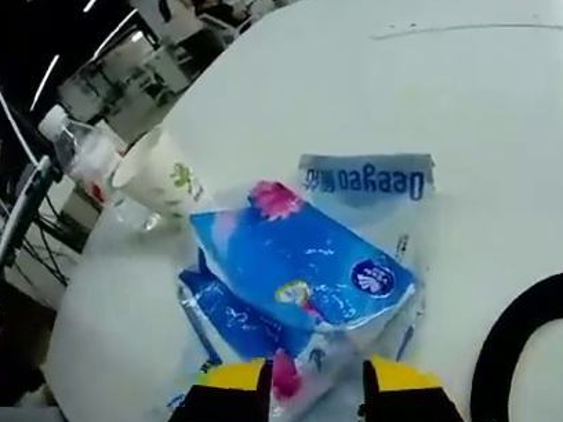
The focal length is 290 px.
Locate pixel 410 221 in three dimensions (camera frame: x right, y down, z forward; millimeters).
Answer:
(69, 5, 145)

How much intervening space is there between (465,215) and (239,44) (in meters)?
0.77

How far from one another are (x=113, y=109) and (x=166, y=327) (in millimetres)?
4888

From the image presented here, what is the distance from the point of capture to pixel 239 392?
75mm

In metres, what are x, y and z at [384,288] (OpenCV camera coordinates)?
(0.048, 0.037, 0.129)

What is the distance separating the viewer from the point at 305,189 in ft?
0.68

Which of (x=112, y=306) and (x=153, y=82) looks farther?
(x=153, y=82)

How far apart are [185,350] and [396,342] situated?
5.83 inches

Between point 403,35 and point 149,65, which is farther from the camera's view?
point 149,65

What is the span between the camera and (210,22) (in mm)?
2231

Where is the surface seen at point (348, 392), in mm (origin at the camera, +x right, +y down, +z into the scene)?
(30, 85, 114)

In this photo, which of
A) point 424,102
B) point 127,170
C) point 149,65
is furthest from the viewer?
point 149,65

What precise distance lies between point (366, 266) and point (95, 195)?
27.1 centimetres

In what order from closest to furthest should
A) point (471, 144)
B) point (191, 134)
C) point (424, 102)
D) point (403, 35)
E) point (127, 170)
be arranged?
1. point (471, 144)
2. point (424, 102)
3. point (127, 170)
4. point (403, 35)
5. point (191, 134)

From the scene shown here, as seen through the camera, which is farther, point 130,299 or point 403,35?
point 403,35

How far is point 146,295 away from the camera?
0.25m

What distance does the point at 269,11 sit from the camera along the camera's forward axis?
2482mm

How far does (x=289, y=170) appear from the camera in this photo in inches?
9.76

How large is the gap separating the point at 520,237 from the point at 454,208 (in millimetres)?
45

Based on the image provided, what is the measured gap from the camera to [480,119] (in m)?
0.18

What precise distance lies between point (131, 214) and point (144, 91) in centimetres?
442.3

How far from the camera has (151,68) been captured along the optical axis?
3.45 m

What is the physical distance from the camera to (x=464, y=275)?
0.416ft
